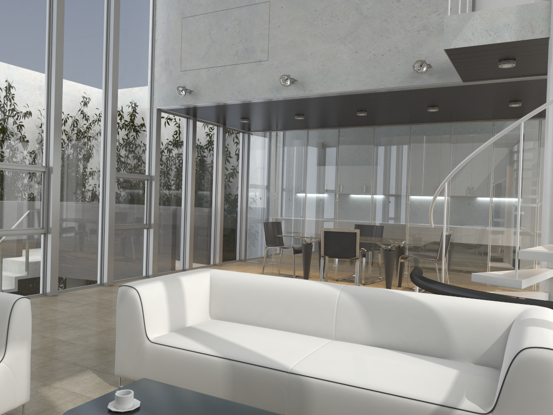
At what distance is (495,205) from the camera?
308 inches

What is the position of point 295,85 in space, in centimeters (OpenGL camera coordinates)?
(25, 164, -649)

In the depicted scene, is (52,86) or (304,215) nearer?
(52,86)

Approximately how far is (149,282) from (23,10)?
4336 mm

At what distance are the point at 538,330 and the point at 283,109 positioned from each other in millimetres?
5729

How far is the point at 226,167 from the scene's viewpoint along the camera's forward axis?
9.60 m

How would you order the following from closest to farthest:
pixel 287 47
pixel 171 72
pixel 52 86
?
pixel 52 86 → pixel 287 47 → pixel 171 72

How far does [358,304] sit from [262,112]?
17.0 ft

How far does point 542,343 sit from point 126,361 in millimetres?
2414

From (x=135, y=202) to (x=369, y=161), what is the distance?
4192 mm

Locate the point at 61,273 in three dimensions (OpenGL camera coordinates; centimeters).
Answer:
(-281, -87, -635)

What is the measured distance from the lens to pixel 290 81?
630 centimetres

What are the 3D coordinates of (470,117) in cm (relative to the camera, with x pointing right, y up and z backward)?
(308, 142, -770)

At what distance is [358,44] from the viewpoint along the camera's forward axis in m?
6.07

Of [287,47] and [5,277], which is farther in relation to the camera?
[287,47]

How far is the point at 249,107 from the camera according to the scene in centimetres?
744

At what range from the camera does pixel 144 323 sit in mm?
3109

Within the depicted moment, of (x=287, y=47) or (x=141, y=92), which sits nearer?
(x=287, y=47)

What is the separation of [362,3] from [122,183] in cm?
419

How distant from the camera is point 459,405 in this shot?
2220 mm

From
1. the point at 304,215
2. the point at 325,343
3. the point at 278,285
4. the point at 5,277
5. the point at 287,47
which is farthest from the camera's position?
the point at 304,215

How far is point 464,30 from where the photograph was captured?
4.31 m

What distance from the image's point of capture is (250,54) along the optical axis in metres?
6.82
